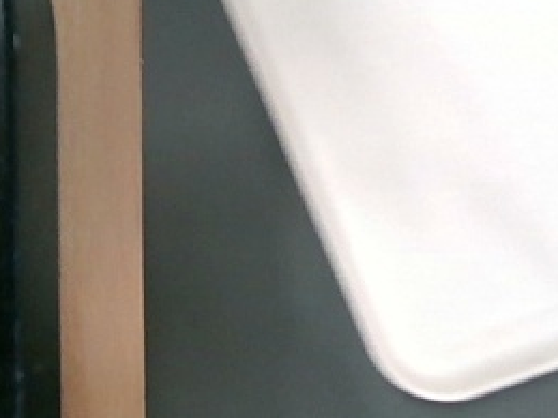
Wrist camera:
Prompt: the spot at pixel (376,371) or the spot at (22,324) nearer to camera
Response: spot at (22,324)

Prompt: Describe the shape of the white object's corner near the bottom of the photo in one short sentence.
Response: The corner is smoothly rounded.

Prompt: From this vantage point, how far off is the spot at pixel (254,78), in cm?
Response: 41.2

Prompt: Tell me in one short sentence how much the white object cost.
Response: I can't tell what the white object cost from a photo.

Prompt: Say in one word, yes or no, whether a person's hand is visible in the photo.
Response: No

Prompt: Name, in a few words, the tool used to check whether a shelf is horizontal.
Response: A spirit level

